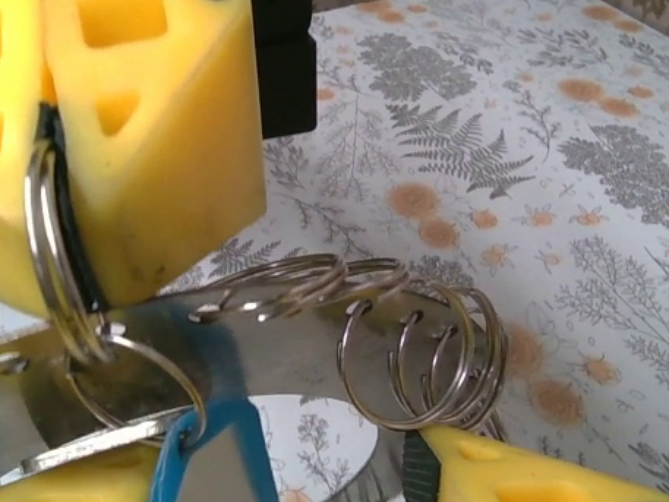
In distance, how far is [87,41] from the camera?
0.068m

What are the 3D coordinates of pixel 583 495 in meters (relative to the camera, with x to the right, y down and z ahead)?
(0.029, 0.029, 0.070)

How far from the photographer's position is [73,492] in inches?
2.72

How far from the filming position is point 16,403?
7.1 centimetres

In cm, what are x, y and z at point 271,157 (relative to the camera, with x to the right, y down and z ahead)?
(-5.6, -8.3, 50.5)

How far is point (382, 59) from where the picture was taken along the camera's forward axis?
621mm

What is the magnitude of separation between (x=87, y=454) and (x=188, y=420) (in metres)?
0.014

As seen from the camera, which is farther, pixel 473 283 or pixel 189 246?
pixel 473 283

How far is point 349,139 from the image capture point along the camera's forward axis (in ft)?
1.704

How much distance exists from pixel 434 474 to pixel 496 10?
0.720 meters

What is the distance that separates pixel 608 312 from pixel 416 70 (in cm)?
32.8

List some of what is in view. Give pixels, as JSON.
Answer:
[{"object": "keys", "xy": [289, 286]}]

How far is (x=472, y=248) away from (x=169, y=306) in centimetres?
37.9

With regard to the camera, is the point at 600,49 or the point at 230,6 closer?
the point at 230,6

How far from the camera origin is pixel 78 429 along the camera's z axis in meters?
0.074

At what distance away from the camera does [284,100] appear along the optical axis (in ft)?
0.462

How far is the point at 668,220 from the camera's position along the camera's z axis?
1.461 ft

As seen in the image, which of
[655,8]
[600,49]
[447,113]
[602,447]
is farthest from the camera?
[655,8]
